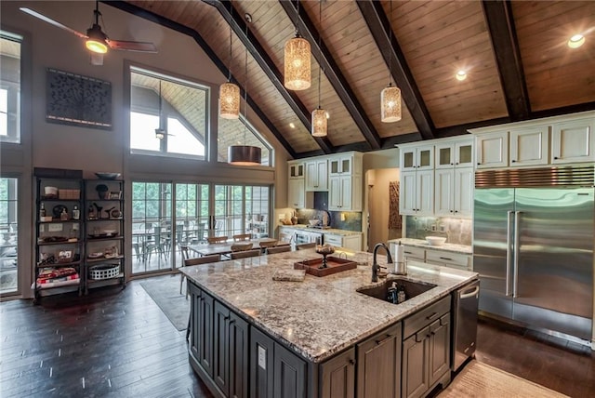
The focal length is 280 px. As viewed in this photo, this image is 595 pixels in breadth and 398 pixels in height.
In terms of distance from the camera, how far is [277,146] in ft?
25.7

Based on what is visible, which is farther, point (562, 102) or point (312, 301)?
point (562, 102)

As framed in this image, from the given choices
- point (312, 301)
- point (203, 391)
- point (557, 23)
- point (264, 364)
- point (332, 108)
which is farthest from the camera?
point (332, 108)

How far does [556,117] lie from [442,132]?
184 centimetres

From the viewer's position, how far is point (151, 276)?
5812 mm

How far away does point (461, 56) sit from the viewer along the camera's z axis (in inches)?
154

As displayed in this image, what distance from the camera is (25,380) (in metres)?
2.56

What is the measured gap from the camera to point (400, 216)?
6293 millimetres

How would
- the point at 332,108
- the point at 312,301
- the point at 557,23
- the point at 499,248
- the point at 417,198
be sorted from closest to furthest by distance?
the point at 312,301
the point at 557,23
the point at 499,248
the point at 417,198
the point at 332,108

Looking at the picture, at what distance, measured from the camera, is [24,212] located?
4.53m

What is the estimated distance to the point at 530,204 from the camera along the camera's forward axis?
3.57m

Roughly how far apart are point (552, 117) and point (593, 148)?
0.54m

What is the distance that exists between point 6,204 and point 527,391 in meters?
7.17

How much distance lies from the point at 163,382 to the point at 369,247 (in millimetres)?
4957

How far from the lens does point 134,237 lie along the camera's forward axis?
18.7 ft

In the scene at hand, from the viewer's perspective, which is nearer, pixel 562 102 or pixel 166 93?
pixel 562 102

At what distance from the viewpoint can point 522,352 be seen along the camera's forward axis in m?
3.12

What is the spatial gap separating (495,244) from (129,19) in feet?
24.5

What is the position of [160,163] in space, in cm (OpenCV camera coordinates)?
(-289, -76, 589)

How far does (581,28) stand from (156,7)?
22.0ft

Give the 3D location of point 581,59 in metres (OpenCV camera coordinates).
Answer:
(3.42, -1.67, 3.36)

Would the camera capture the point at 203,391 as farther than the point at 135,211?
No

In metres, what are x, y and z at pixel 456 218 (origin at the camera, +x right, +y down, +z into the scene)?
(2.76, 0.35, 4.86)
